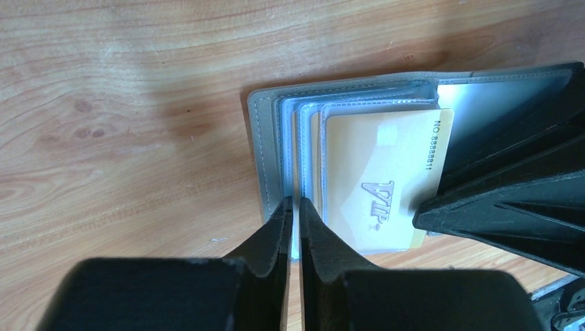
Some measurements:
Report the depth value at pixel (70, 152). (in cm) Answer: 11.6
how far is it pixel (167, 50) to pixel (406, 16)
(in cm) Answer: 10.4
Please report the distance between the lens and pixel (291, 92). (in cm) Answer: 12.8
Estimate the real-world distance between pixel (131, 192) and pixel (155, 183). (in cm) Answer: 1.1
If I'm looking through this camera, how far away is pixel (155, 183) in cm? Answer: 13.2
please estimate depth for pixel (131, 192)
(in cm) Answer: 13.1
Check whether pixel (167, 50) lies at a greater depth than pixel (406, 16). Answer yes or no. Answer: No.
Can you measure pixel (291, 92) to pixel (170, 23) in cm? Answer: 5.2
